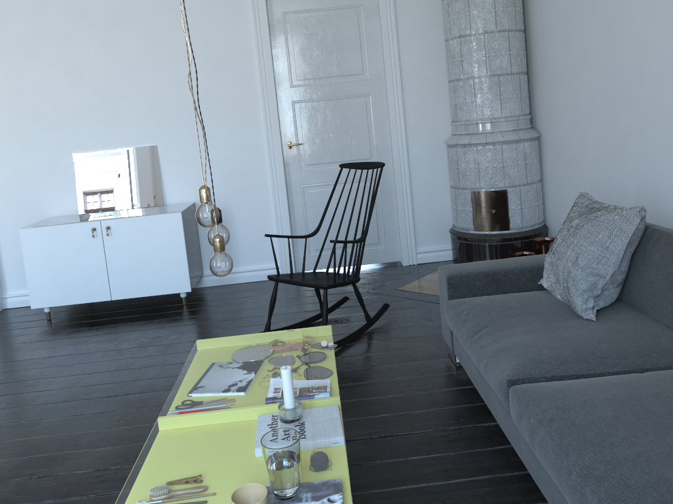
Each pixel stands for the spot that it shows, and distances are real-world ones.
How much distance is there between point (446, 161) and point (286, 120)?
1.41 meters

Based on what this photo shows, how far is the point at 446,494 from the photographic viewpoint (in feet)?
7.14

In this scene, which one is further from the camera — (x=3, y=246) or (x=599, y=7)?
(x=3, y=246)

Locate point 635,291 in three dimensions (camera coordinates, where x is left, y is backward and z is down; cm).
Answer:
(-127, -260, 16)

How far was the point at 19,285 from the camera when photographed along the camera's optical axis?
5.10 meters

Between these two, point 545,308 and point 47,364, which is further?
point 47,364

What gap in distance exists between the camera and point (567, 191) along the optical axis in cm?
420

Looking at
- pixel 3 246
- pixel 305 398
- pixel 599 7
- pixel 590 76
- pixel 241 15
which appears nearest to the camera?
pixel 599 7

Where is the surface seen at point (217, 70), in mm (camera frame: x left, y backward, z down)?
(977, -4793, -1490)

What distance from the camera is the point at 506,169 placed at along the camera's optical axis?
439 cm

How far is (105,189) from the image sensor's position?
194 inches

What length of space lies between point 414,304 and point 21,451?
96.2 inches

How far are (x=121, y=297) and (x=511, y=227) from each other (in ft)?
9.73

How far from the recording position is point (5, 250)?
198 inches

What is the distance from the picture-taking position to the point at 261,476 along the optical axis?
9.84 m

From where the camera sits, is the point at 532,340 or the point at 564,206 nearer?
the point at 532,340

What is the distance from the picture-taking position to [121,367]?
11.8 feet

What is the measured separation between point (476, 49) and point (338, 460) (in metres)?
8.03

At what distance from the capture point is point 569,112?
13.1ft

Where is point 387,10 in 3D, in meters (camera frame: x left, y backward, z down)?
(-0.42, -4.73, -1.98)

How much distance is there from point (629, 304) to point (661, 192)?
0.76m

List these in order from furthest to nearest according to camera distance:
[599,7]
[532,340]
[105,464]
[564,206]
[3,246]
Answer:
[3,246] → [564,206] → [599,7] → [105,464] → [532,340]

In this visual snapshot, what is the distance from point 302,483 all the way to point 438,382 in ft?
26.0
